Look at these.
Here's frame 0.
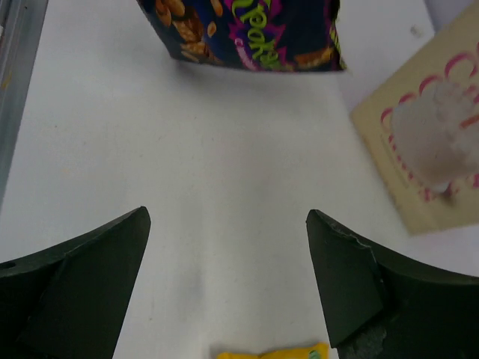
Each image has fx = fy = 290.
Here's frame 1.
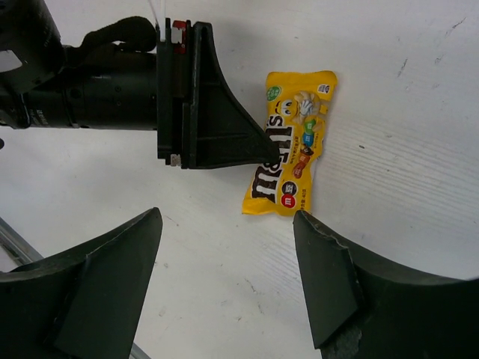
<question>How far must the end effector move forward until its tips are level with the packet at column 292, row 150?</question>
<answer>9.8 centimetres</answer>
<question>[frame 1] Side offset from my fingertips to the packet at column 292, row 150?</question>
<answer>5.1 centimetres right</answer>
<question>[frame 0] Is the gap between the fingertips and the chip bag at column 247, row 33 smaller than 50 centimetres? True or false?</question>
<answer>True</answer>
